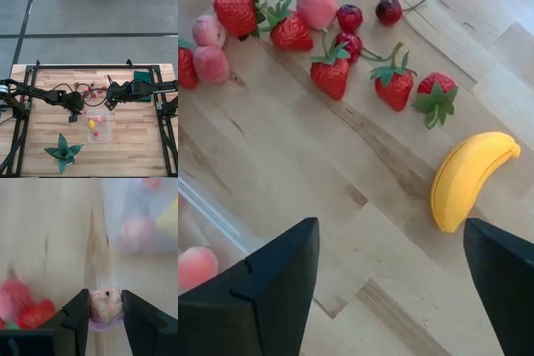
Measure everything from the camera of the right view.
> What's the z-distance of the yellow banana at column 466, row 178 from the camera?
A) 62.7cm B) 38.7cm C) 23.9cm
C) 23.9cm
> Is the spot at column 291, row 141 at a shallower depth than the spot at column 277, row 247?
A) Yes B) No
B) No
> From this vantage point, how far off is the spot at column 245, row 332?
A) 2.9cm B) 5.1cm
B) 5.1cm
